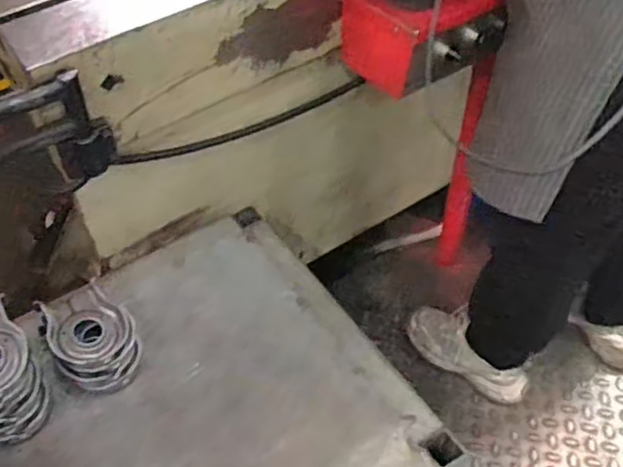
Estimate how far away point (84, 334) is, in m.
0.817
